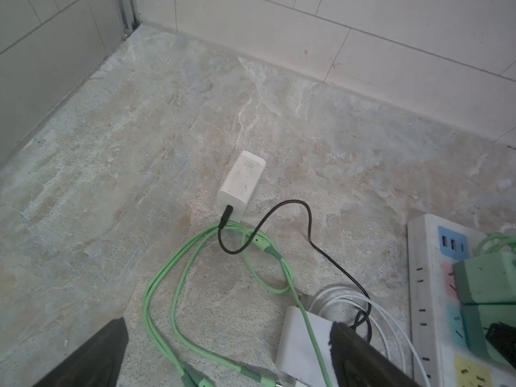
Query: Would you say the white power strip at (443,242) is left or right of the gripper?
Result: Right!
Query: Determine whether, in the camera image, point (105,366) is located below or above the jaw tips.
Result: In the camera image, point (105,366) is below the jaw tips.
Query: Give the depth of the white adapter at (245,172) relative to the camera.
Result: Depth: 8.9 inches.
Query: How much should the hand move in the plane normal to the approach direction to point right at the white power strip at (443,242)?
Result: Move 9.7 inches right and 2.2 inches down.
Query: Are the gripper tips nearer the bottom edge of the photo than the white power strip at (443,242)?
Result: Yes.
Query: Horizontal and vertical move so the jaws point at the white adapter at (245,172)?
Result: About 0.8 inches right and 0.6 inches up.
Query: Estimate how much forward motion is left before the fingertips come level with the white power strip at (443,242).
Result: 5.4 inches along the approach axis.
